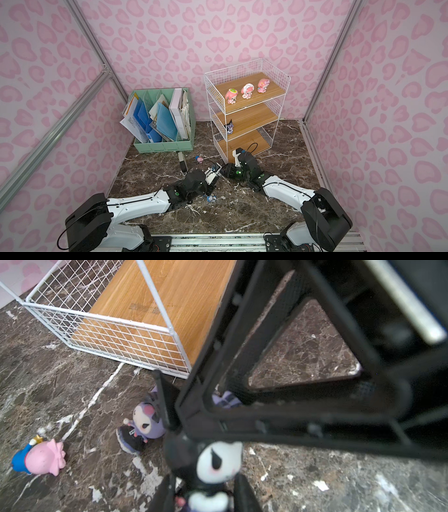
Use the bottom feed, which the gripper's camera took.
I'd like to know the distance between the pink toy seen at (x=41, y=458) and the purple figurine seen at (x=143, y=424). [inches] Approx. 4.3 in
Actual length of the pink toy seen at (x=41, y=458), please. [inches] Approx. 2.0 in
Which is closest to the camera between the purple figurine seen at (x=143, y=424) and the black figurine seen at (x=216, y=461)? The black figurine
